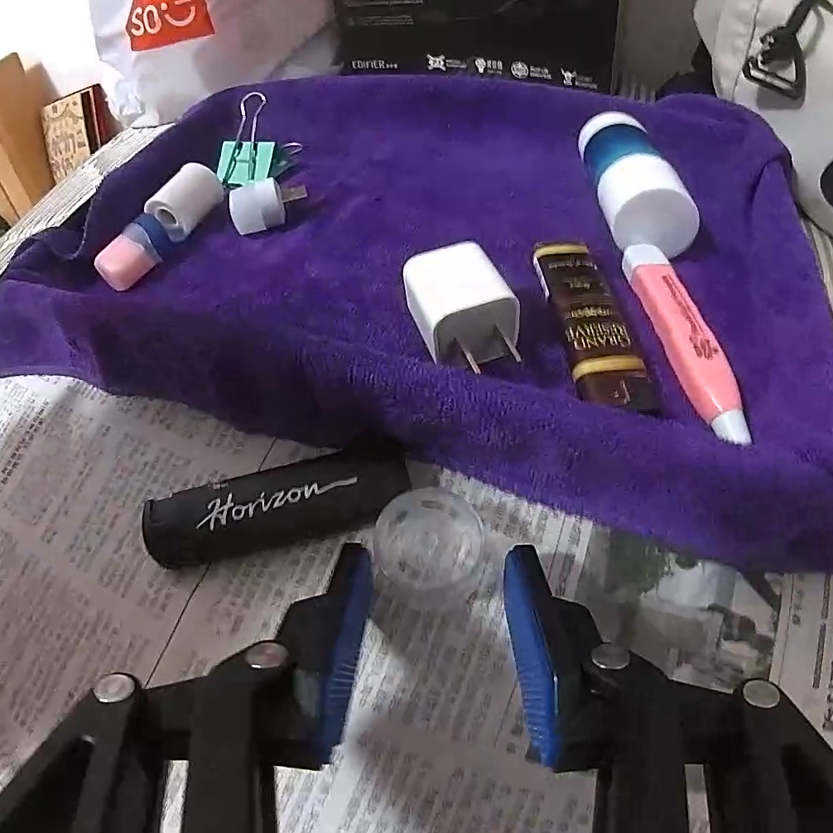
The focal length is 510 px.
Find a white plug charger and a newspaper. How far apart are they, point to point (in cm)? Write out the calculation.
White plug charger: pixel (460, 301), depth: about 14.0 cm
Newspaper: pixel (428, 832), depth: about 9.1 cm
Difference across the image: about 12.9 cm
Depth difference = 14.0 - 9.1 = 4.9 cm
Total distance = sqrt(difference across the image^2 + depth difference^2) = sqrt(12.9^2 + 4.9^2) = 13.8 cm
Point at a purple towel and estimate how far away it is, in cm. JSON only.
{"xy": [286, 331], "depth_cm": 12.8}
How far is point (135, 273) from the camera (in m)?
0.196
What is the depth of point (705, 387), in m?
0.137
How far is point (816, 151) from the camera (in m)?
0.172
